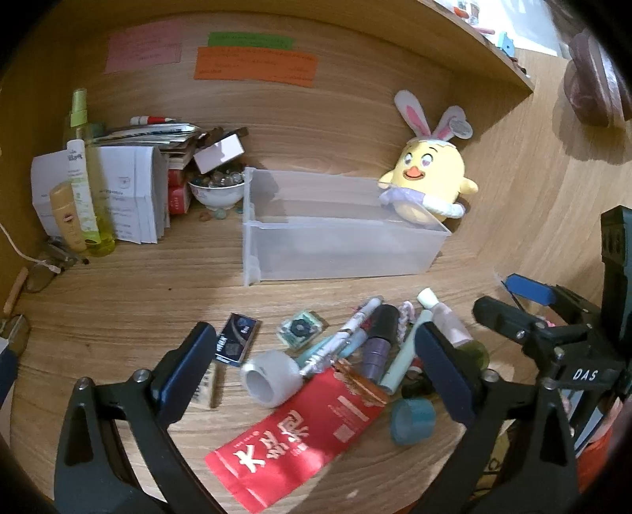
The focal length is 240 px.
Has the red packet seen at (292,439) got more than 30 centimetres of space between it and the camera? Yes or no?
no
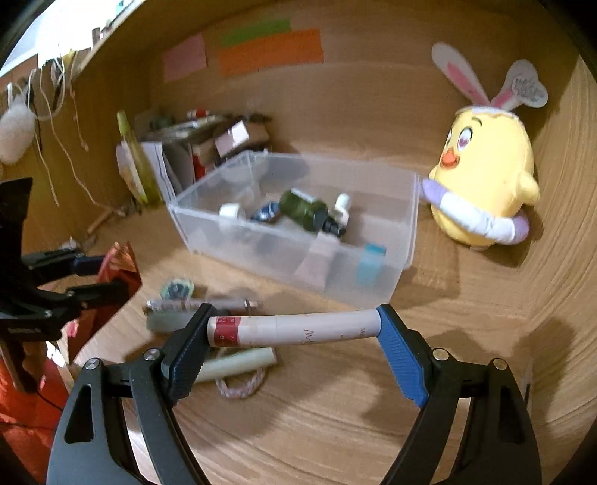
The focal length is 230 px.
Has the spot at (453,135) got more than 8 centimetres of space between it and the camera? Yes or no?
yes
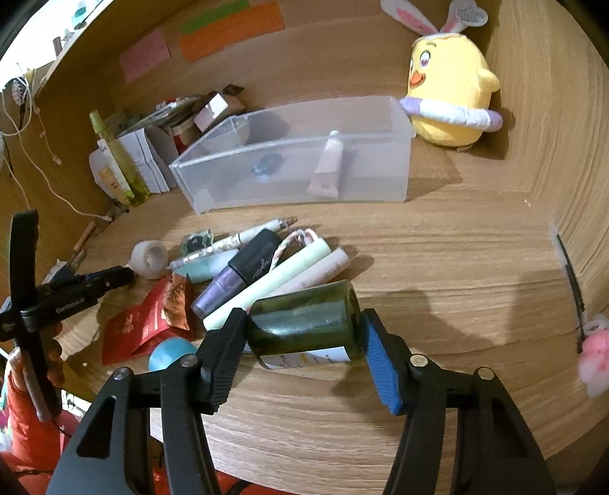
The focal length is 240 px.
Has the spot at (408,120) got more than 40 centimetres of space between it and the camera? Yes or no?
no
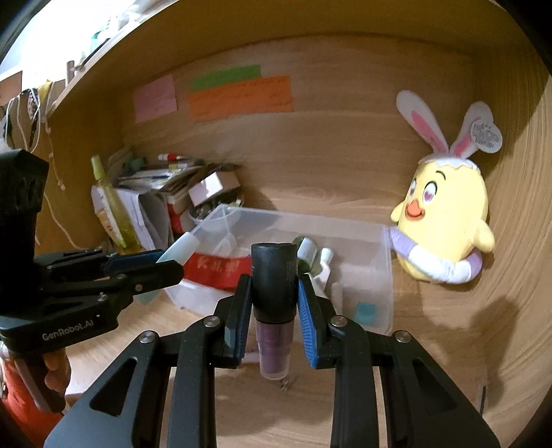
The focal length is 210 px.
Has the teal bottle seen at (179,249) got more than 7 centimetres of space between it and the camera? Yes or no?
yes
